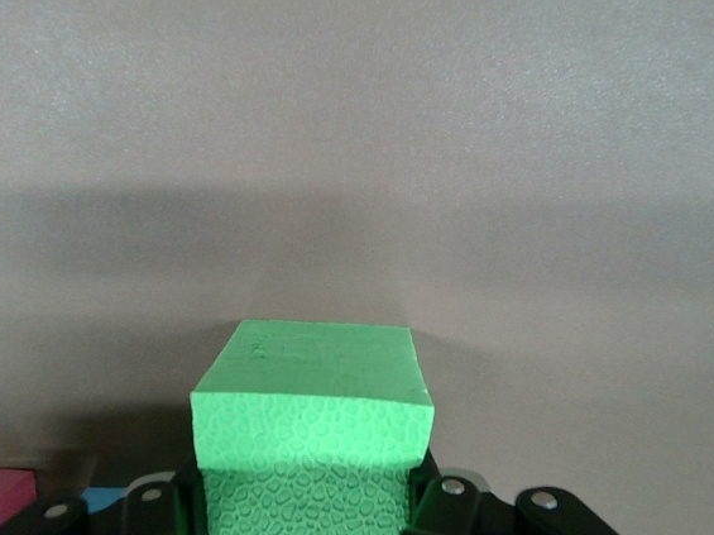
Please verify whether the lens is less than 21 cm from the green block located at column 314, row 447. yes
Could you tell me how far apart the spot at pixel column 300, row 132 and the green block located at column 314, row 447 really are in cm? approximately 9.8 cm
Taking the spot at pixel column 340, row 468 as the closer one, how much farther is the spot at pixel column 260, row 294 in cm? approximately 5.1 cm
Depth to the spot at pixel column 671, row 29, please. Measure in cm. approximately 15.2 cm
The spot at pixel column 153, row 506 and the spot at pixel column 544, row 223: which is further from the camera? the spot at pixel column 544, row 223
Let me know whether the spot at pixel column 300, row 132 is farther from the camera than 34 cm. no
